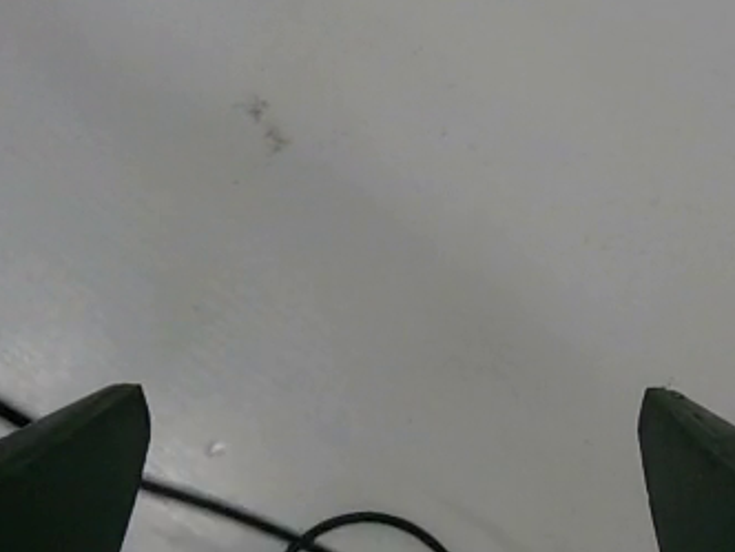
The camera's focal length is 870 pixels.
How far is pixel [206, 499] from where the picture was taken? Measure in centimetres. roughly 28.3 cm
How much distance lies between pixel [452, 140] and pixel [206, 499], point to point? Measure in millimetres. roughly 160 mm
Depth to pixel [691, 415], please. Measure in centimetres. roughly 12.1 cm
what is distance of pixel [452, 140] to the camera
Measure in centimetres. roughly 33.6 cm
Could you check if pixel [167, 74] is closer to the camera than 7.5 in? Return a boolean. false
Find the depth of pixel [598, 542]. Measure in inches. roughly 11.3 in
